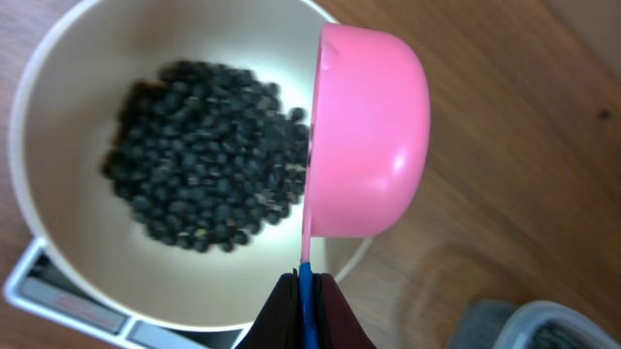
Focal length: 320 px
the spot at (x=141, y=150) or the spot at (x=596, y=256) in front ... spot at (x=141, y=150)
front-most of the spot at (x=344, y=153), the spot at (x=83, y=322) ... spot at (x=344, y=153)
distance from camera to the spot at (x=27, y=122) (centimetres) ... 12.5
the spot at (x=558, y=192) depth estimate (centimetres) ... 35.2
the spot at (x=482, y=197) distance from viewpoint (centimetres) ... 32.0
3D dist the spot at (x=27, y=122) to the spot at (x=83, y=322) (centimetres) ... 14.7
